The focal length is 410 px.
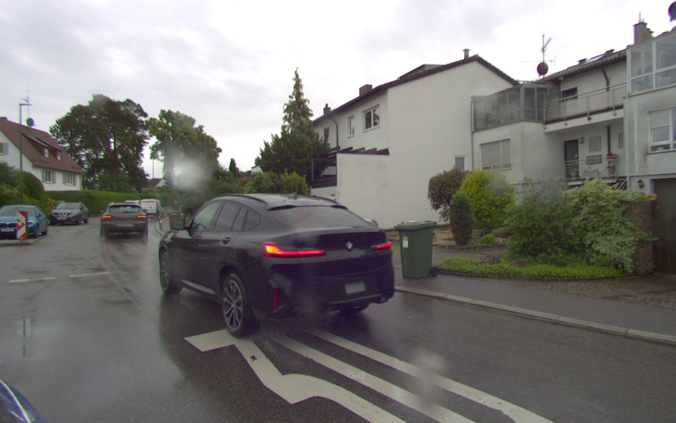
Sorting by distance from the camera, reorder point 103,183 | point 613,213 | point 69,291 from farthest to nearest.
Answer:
point 103,183 > point 613,213 > point 69,291

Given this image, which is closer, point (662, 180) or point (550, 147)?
point (662, 180)

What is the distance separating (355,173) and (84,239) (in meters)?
13.2

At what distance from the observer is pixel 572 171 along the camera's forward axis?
2039cm

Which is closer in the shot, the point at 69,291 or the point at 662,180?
the point at 69,291

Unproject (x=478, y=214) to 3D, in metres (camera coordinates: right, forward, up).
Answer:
(5.10, 14.92, -0.11)

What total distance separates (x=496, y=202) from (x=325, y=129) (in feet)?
57.6

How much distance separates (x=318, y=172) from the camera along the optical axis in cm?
2576

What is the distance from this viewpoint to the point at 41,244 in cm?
1681

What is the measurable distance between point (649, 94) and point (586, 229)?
35.3 ft

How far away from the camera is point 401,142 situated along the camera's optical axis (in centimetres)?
2234

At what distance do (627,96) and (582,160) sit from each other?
5563 millimetres

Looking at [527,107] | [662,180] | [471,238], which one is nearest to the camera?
[471,238]

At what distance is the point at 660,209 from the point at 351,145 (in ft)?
63.4

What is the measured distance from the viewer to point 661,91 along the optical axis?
1531 cm

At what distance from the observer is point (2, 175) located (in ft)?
89.3

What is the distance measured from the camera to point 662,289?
26.6 ft

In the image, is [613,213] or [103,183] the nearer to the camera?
[613,213]

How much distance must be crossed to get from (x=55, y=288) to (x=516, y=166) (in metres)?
20.4

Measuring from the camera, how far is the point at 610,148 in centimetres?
2004

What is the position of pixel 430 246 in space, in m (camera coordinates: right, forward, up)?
(0.95, 4.22, -0.35)

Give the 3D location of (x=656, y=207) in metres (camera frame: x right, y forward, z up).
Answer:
(6.33, 8.06, 0.07)

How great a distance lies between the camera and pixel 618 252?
801 cm
